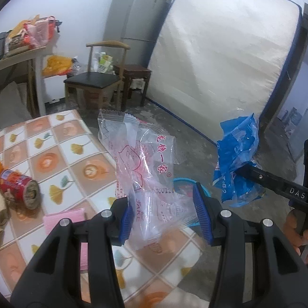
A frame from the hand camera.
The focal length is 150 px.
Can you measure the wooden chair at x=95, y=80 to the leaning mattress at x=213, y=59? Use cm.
roughly 106 centimetres
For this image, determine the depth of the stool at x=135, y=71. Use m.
roughly 1.22 metres
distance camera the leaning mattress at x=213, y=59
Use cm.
roughly 108 centimetres
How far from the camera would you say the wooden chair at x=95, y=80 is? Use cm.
roughly 95 centimetres
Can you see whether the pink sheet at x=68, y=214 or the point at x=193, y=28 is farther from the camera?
the point at x=193, y=28
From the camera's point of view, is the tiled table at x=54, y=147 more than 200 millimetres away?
yes
